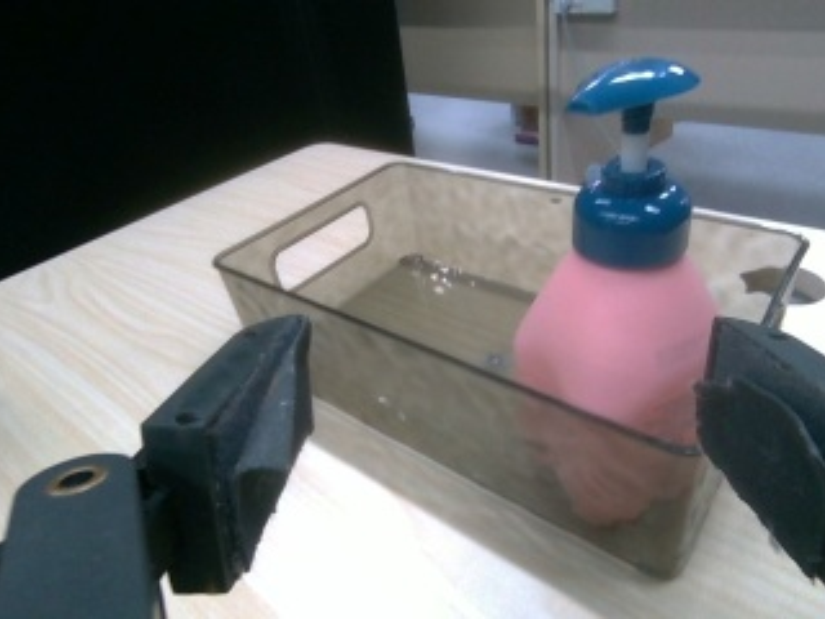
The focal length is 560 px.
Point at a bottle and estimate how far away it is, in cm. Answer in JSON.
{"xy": [614, 328], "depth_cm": 18.0}
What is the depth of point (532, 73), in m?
1.69
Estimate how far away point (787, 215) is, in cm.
168.2
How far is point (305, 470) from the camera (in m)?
0.28
